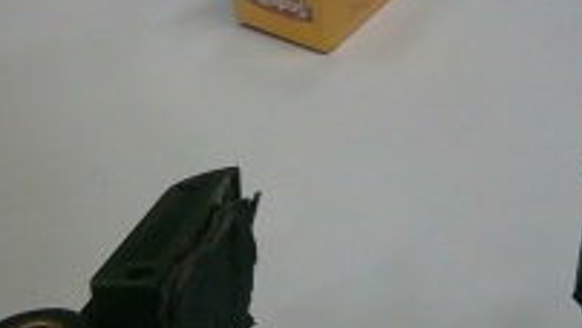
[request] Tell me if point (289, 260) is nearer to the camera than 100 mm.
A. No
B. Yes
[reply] A. No
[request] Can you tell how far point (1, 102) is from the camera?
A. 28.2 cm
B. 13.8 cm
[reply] A. 28.2 cm
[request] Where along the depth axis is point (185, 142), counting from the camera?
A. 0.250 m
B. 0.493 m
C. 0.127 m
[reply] A. 0.250 m
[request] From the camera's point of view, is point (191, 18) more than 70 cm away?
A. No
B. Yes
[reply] A. No
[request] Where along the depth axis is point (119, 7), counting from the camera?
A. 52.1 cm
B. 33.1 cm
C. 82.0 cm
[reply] B. 33.1 cm
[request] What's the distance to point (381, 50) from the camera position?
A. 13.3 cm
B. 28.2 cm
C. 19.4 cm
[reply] B. 28.2 cm
